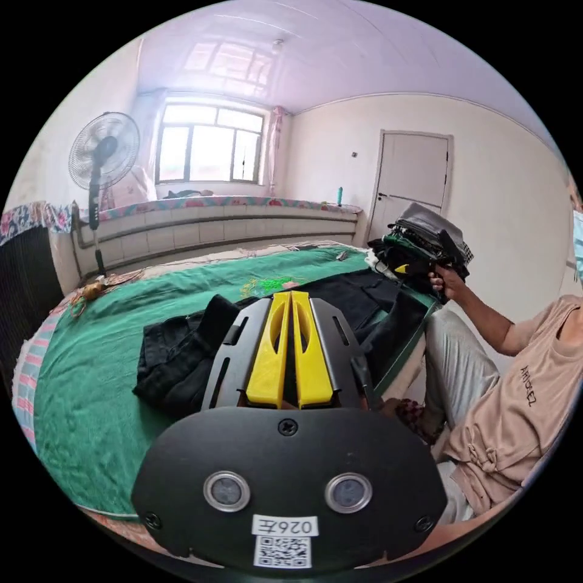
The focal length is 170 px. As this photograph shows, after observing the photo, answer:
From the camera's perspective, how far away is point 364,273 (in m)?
0.79

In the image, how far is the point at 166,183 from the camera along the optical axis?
2.20 m

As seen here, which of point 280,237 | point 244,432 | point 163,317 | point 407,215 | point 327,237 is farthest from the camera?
point 327,237

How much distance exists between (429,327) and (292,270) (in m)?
0.57

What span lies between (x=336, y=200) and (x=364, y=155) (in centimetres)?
95.0

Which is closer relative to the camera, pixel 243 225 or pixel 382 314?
pixel 382 314

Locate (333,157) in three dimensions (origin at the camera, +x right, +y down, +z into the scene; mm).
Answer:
(734, -2530, 2465)

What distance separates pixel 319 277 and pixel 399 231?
48.9 centimetres

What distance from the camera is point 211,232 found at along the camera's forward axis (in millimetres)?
1334

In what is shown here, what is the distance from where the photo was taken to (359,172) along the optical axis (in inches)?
88.37

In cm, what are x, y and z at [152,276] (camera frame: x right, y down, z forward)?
(-62.0, -8.7, 60.2)

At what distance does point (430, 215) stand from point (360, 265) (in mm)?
486

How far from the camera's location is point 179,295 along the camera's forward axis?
50.7cm

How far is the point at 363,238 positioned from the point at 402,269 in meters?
2.12

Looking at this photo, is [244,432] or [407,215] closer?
[244,432]

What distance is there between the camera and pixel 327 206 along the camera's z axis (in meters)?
2.01

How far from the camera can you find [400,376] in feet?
1.02

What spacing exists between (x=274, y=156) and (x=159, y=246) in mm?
3280

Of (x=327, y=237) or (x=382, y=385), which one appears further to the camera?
(x=327, y=237)

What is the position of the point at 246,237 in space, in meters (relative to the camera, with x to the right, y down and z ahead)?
(-0.453, -0.574, 1.565)

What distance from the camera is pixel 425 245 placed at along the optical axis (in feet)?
2.11

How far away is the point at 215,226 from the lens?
1335 millimetres

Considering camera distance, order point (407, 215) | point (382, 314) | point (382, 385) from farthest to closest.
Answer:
point (407, 215)
point (382, 314)
point (382, 385)
